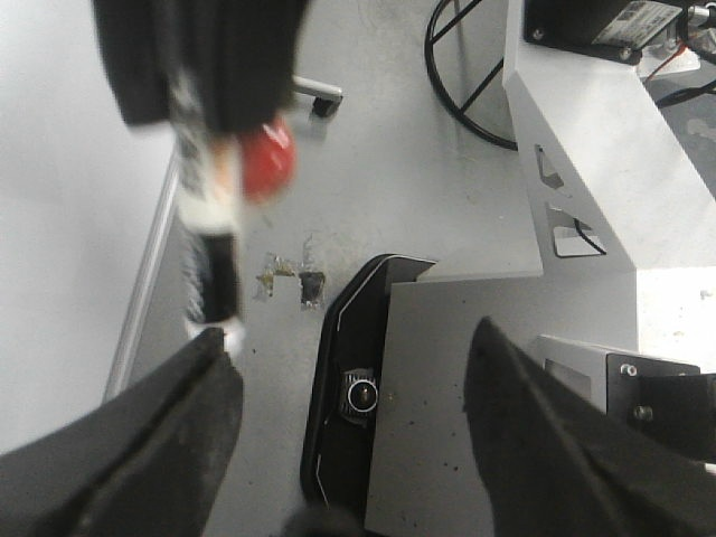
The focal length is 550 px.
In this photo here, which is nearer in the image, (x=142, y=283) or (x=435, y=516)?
(x=142, y=283)

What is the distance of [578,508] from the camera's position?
0.07 metres

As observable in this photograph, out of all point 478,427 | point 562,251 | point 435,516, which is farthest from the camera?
point 435,516

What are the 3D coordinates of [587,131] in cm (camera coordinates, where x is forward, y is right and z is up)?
(45.2, 18.7, 9.2)

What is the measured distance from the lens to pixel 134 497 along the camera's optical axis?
6.4 cm

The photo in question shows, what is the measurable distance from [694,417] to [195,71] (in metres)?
0.33

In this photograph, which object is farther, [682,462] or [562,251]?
[562,251]

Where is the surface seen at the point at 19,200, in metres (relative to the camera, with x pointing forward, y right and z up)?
(0.318, -0.195, 0.025)

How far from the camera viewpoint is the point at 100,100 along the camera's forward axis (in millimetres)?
368

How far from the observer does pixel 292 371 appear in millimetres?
1085

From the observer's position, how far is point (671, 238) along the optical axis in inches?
19.58

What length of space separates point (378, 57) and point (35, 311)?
1.14 meters

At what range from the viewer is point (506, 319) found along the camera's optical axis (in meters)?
0.66

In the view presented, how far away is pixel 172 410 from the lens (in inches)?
3.10

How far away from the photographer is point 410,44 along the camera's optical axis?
1.36 meters

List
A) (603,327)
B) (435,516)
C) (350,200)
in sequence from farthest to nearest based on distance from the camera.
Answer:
1. (350,200)
2. (435,516)
3. (603,327)

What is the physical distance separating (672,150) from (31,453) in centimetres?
51.5

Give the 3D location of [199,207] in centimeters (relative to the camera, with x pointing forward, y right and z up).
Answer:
(14.0, -4.0, 0.9)

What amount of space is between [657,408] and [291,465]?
0.83 meters

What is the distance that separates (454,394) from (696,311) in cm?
30.7

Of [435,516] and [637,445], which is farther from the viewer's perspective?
[435,516]

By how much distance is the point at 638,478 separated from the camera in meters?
0.07

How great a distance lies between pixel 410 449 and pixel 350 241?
51.5 centimetres
